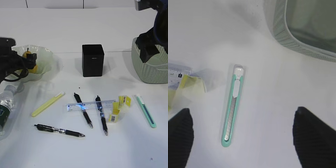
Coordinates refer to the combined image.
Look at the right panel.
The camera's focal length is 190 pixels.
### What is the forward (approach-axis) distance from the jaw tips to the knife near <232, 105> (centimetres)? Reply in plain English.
Counting only the direction the gripper points, the knife near <232, 105> is ahead of the jaw tips by 16 cm.

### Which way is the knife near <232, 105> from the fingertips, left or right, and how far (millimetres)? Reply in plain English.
The off-center distance of the knife near <232, 105> from the gripper centerline is 13 mm to the left.

